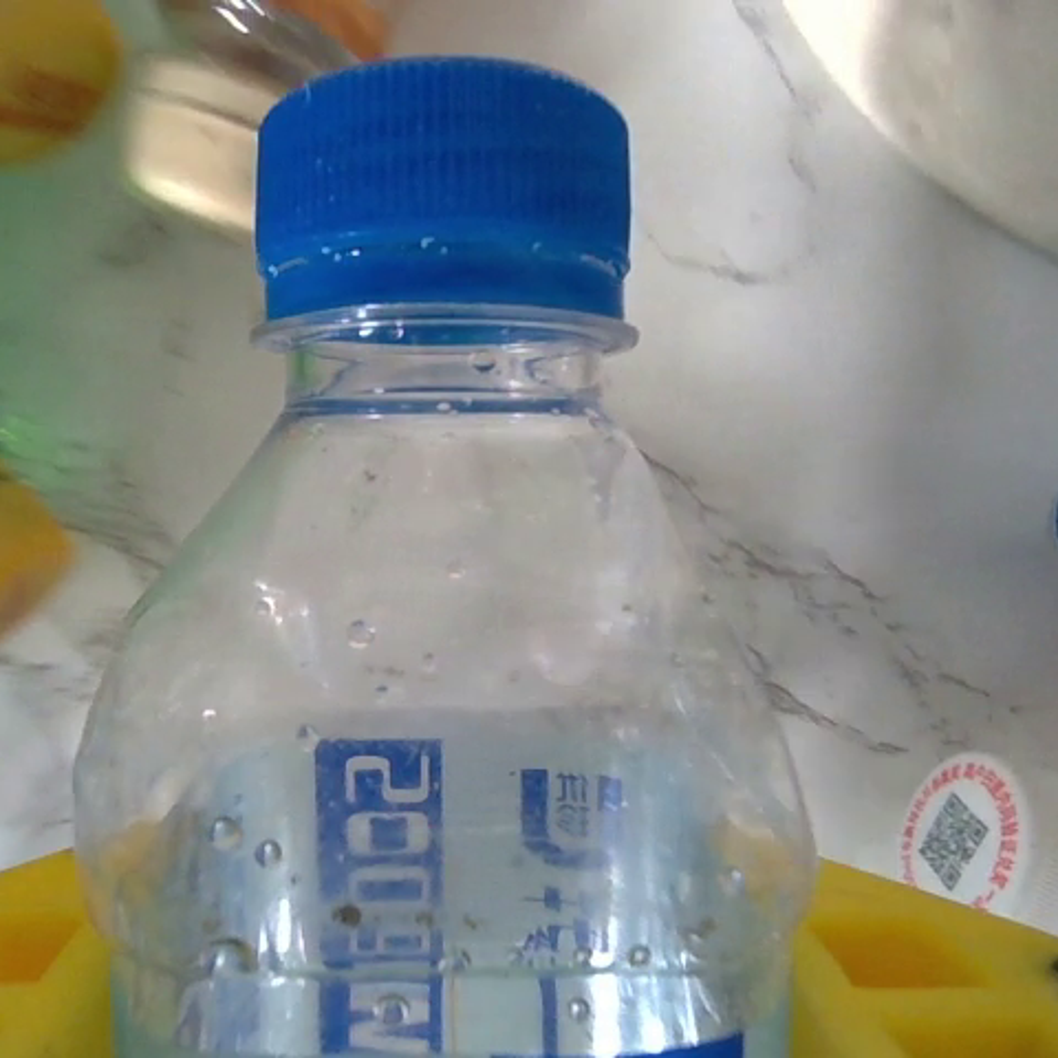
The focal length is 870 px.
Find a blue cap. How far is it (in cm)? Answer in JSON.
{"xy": [457, 181], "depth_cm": 6.9}
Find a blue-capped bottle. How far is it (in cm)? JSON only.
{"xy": [437, 783], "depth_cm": 6.3}
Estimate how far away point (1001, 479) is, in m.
0.15
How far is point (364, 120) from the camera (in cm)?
7.0
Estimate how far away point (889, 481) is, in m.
0.15
